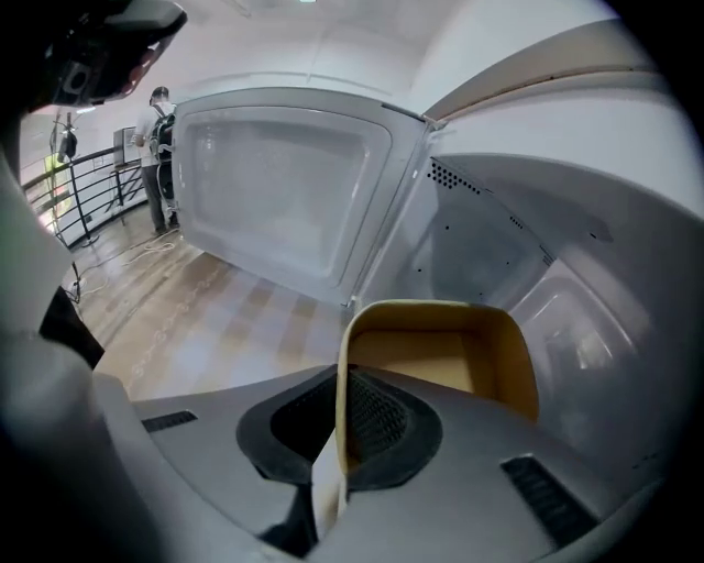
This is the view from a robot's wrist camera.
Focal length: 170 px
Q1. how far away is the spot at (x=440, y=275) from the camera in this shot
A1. 20.9 cm.

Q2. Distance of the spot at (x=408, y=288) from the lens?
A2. 22.7 cm.

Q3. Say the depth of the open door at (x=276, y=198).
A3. 17.0 cm.

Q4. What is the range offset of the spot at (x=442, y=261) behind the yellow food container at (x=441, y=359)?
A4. 6.3 cm.

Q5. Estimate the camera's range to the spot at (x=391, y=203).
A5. 15.2 cm.

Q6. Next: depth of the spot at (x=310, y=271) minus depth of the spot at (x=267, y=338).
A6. 3.2 cm.

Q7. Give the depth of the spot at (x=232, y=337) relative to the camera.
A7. 17.4 cm.

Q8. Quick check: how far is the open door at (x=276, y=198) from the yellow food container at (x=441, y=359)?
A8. 23.9 cm.

